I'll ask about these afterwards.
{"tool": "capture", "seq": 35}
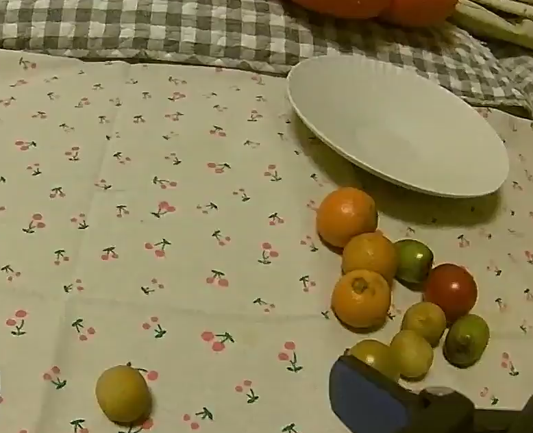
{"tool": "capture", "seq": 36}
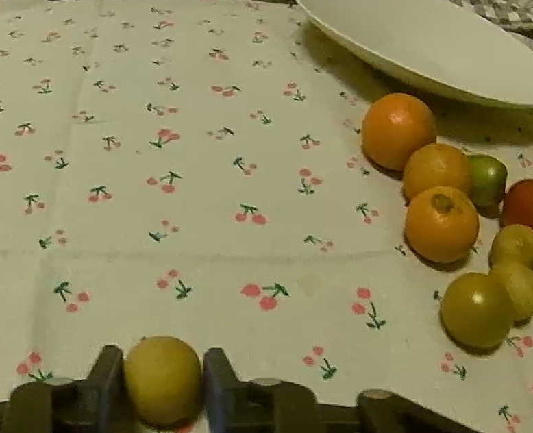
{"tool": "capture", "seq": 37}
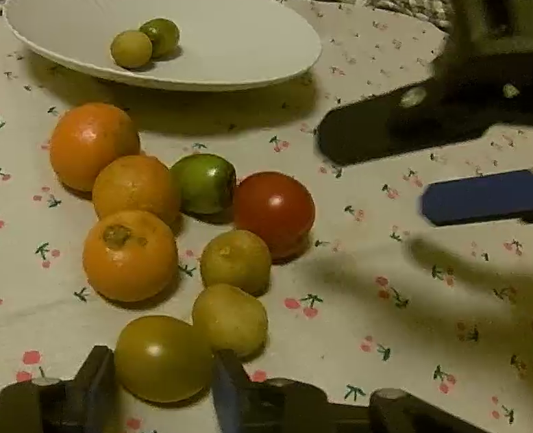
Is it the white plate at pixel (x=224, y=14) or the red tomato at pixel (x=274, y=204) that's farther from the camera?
The white plate
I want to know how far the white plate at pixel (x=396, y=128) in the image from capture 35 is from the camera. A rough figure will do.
0.48 meters
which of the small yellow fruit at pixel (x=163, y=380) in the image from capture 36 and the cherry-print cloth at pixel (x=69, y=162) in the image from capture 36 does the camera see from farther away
The cherry-print cloth
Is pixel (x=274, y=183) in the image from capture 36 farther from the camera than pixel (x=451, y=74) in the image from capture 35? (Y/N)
N
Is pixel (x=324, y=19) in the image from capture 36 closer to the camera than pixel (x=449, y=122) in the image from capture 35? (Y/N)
Y
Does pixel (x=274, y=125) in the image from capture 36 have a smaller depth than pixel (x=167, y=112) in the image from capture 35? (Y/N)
Y
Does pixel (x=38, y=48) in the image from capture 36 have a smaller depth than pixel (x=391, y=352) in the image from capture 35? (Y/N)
N
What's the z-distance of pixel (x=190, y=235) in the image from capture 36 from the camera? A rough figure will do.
0.21 meters
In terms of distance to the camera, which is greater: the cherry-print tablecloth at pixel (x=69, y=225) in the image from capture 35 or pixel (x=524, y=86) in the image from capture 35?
Pixel (x=524, y=86) in the image from capture 35
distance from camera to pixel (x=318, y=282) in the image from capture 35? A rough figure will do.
0.31 meters
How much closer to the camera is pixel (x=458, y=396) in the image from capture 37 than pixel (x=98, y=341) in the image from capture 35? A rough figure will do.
0.06 meters
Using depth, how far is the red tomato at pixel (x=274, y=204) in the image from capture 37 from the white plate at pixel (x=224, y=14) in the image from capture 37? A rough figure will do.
0.23 meters
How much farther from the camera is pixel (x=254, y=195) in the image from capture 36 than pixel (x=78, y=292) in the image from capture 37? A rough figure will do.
0.05 meters
